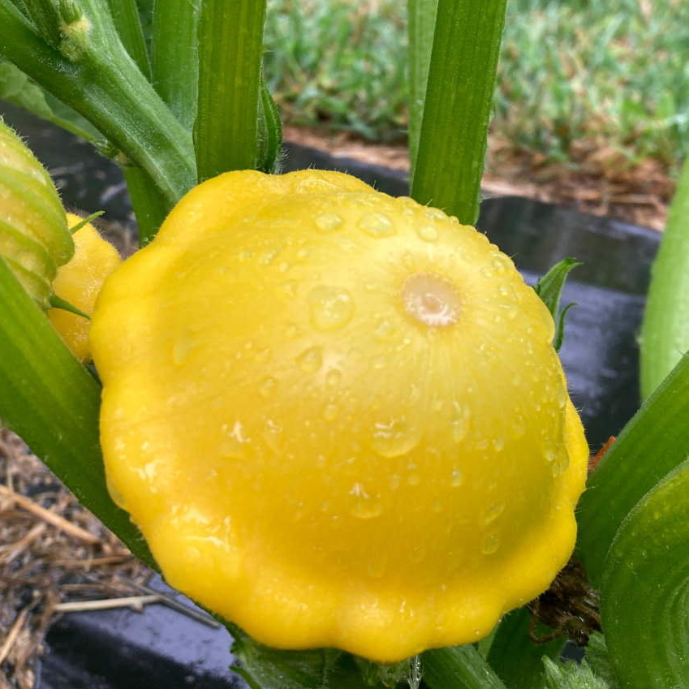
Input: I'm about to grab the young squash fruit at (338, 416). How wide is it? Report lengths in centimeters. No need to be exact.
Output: 10 cm
